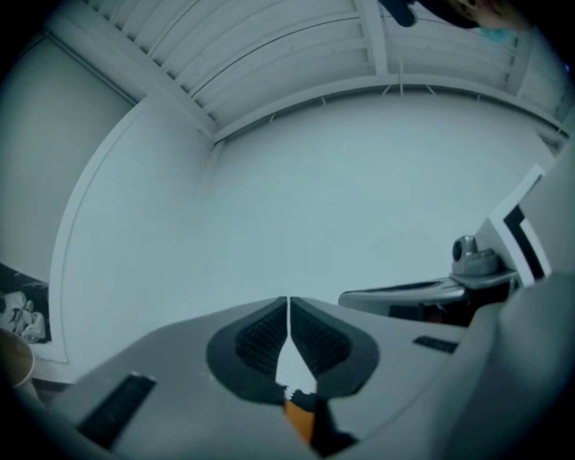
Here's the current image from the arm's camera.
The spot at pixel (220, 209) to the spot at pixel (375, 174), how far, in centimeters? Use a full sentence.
Measured point to point, the spot at pixel (220, 209) and the spot at pixel (375, 174) are 113.6 centimeters apart.
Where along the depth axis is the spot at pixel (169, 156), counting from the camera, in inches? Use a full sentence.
Along the camera's viewing axis, the spot at pixel (169, 156) is 40.5 inches out.
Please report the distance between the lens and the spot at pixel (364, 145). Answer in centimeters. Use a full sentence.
From the viewpoint of this photo, the spot at pixel (364, 145) is 76.3 centimeters away.
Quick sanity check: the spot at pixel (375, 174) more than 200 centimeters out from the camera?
no
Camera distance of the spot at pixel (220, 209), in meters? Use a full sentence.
Along the camera's viewing axis, the spot at pixel (220, 209) is 1.091 meters out.
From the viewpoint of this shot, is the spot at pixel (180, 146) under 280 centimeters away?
yes
